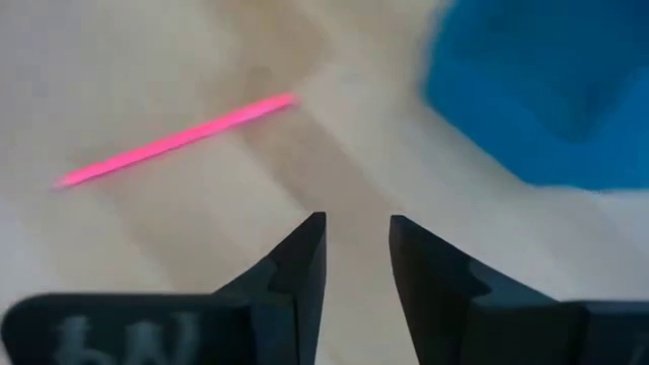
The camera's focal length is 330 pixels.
The spot at (261,133) and the spot at (625,314) differ in depth, and the closer of them is the spot at (625,314).
In camera coordinates, the teal bin at pixel (549,91) has a depth of 224 mm.
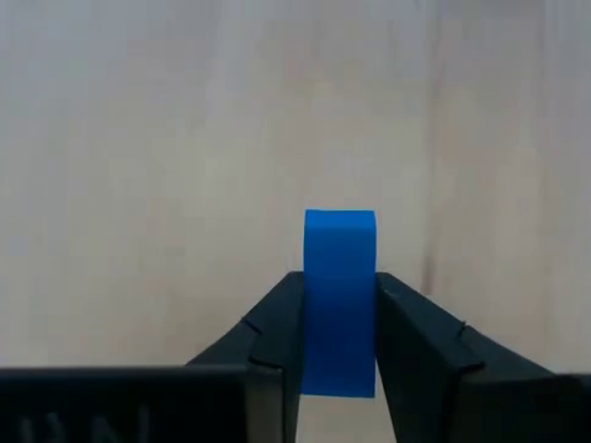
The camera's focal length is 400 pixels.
The spot at (387,363) and the spot at (418,260) differ in depth, and the closer of them is the spot at (387,363).
In camera coordinates, the blue eraser at pixel (340,302) has a depth of 102 mm.
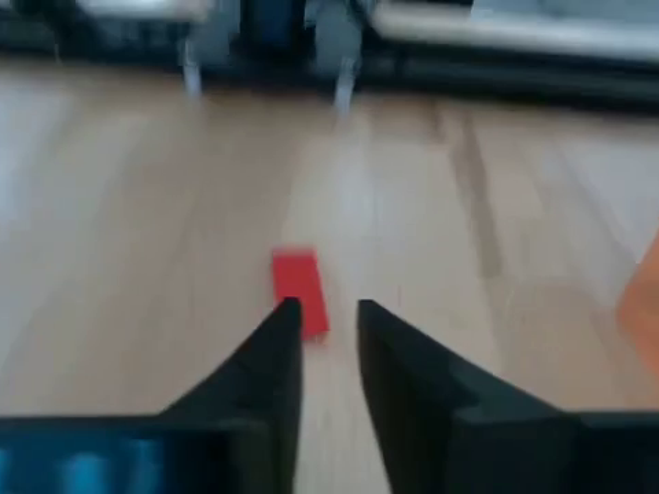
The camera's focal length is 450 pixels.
The spot at (85,328) and the spot at (117,76) differ in depth, and the closer of them is the spot at (85,328).
In camera coordinates, the spot at (360,413) has a depth of 161 mm.
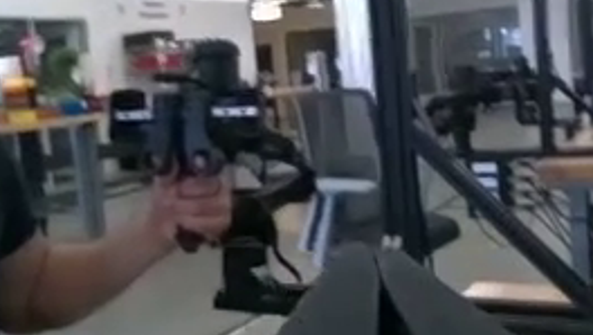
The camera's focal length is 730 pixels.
The spot at (454,30) and the spot at (443,295) differ in depth, and the closer of them is the spot at (443,295).
In camera coordinates, the spot at (558,127) has a depth of 2618 mm.
